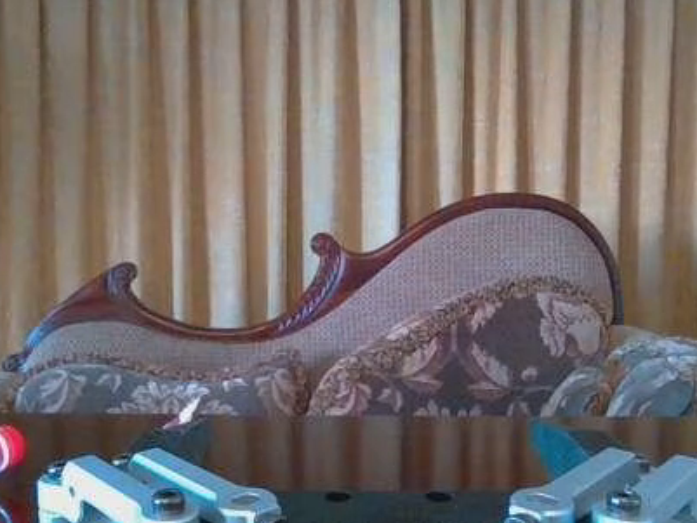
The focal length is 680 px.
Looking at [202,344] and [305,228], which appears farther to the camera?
[305,228]

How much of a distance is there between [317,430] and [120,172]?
6.479 ft

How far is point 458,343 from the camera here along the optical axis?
63.06 inches

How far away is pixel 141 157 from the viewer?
2.392 metres

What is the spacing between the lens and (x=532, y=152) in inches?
95.24

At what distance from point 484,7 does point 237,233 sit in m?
1.169

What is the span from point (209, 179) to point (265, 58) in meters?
0.465

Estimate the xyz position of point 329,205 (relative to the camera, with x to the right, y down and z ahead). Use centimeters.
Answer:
(-6.7, -19.4, 238.8)

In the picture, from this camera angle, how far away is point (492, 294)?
1622 mm

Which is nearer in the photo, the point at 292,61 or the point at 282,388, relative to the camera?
the point at 282,388

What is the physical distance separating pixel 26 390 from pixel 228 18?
142.2 centimetres

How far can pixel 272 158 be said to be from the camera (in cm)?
238.8

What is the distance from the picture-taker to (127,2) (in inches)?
93.25

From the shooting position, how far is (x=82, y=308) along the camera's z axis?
1.871 metres

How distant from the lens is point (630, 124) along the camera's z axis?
2398 mm

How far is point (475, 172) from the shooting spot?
2.436 metres

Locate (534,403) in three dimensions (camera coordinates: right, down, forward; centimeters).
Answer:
(42.4, 32.6, 155.0)

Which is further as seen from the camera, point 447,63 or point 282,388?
point 447,63

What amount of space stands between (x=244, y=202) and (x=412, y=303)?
86.3 cm

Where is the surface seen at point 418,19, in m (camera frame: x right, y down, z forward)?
(0.241, -0.838, 2.375)

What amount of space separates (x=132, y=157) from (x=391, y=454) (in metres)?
2.045
